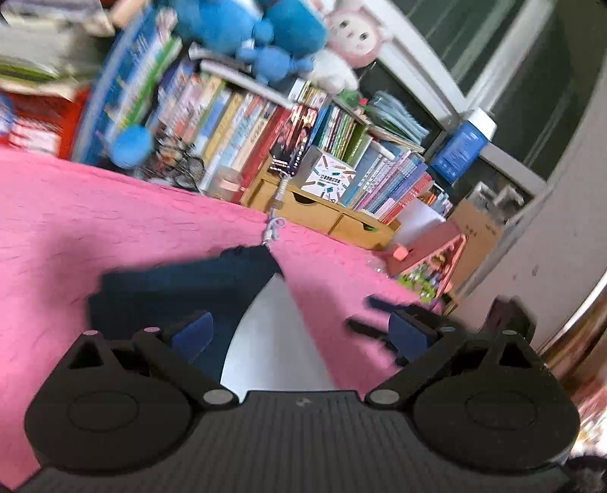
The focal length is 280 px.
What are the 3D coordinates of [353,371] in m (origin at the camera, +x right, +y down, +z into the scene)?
(0.073, 0.183, 0.383)

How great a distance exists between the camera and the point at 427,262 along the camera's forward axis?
0.730 m

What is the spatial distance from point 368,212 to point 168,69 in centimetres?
64.0

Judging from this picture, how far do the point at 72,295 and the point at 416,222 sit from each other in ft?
2.746

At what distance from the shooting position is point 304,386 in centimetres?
26.1

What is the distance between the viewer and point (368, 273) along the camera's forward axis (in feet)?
2.258

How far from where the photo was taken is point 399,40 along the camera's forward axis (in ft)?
1.959

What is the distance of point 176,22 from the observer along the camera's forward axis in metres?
0.306

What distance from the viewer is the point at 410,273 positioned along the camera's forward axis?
29.22 inches

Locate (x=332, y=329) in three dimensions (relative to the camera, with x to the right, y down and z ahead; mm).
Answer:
(46, 133, 439)

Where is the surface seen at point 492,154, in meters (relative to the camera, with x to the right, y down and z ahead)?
(0.673, -0.327, 0.809)

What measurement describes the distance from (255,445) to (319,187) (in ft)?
2.029

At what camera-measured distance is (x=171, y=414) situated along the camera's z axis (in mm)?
50

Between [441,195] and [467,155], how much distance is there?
158mm

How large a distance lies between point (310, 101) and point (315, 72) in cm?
6.7

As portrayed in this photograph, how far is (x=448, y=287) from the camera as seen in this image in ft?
2.538

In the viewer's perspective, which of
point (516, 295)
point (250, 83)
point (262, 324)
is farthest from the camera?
point (516, 295)

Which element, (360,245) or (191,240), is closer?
(191,240)

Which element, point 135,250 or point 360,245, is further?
point 360,245

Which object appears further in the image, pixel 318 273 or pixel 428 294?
pixel 428 294

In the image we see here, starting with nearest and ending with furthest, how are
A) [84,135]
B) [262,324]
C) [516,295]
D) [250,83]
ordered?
[262,324] < [84,135] < [250,83] < [516,295]

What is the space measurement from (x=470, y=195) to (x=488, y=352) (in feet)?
3.007

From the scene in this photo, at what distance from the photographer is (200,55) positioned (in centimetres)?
37.1
